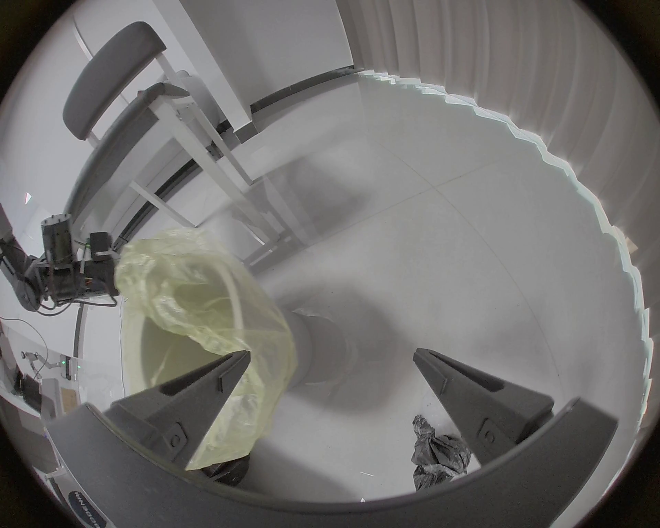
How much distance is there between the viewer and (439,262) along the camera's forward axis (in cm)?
35.0

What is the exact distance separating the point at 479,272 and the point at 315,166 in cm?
60.3

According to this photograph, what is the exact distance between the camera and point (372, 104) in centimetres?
77.0

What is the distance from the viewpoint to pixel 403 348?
0.994 ft

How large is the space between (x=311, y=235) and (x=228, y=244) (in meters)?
0.309

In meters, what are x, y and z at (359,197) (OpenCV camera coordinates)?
(0.085, -0.191, 0.484)

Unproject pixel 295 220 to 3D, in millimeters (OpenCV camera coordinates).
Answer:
(-101, -128, 510)

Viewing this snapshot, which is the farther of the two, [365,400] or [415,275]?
[415,275]

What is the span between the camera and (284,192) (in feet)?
1.921

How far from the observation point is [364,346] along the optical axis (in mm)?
324

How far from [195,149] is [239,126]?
99.2 centimetres

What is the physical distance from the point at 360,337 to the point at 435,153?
2.030 ft

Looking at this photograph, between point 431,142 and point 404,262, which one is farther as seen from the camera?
point 431,142

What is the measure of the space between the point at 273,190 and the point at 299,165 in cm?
14.6

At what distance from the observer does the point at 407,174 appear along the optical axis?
0.476 metres

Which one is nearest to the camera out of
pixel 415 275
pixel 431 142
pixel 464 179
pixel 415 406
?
pixel 415 406

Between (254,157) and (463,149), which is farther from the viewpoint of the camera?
(254,157)

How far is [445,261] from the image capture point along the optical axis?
0.347 metres

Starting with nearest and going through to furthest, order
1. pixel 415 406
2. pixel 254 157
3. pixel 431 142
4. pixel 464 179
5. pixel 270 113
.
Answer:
pixel 415 406, pixel 464 179, pixel 431 142, pixel 254 157, pixel 270 113

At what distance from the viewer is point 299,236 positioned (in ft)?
1.575

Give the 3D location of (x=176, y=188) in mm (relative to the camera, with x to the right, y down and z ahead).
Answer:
(-1184, -587, 1052)

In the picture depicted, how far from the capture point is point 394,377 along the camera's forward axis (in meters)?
0.286

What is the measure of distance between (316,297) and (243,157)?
916 millimetres
